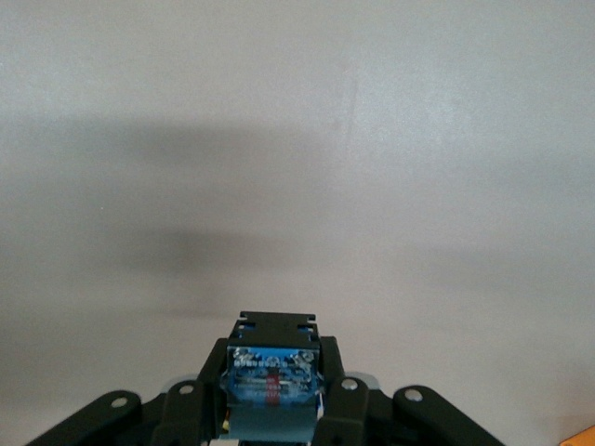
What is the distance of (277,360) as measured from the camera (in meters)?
0.125

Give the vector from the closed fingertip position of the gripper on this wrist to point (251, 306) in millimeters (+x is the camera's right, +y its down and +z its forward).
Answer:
(-34, 16, 171)

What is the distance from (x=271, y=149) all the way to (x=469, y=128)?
164mm

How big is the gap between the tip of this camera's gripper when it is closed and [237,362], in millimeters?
41

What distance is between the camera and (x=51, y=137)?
0.963 ft

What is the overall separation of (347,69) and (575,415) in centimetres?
41.7

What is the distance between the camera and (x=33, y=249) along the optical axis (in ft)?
1.044

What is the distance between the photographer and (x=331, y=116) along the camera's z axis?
291mm

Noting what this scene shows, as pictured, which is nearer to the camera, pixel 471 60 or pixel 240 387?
pixel 240 387

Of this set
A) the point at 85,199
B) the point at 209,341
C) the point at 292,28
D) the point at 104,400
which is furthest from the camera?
the point at 209,341

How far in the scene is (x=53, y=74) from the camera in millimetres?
281

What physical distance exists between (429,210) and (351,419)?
0.249 metres

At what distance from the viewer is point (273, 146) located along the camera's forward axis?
29.7cm

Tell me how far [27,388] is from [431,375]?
0.403m

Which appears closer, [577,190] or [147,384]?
[577,190]

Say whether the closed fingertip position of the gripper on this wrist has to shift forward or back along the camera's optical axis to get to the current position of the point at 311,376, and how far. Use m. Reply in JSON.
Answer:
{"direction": "back", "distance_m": 0.039}

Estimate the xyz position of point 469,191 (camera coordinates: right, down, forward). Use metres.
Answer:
(0.145, -0.028, 0.308)

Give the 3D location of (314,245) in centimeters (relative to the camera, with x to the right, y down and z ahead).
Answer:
(1.3, 1.9, 32.0)

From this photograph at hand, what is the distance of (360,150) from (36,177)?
27.4 centimetres

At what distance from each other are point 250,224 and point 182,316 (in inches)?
4.40

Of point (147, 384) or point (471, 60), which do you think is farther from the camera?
point (147, 384)

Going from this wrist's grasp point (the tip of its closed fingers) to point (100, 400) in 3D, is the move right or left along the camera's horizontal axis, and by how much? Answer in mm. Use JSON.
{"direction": "left", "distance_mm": 50}

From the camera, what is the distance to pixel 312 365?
12.6 centimetres

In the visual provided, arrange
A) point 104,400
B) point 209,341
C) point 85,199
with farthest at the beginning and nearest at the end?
point 209,341, point 85,199, point 104,400

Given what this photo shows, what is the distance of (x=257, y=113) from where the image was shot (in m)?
0.290

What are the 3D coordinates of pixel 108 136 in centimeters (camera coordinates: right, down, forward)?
(-15.7, -7.3, 29.4)

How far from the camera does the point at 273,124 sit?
0.292m
